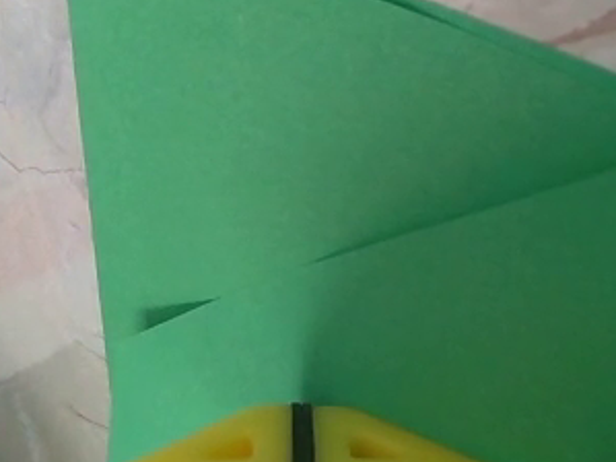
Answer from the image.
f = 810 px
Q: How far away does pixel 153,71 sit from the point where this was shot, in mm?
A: 91mm
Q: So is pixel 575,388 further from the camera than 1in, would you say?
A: yes
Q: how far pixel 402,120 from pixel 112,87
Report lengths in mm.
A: 44mm
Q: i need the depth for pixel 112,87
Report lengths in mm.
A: 98mm
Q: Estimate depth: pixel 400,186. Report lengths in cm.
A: 7.2cm
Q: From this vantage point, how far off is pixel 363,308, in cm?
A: 8.1cm
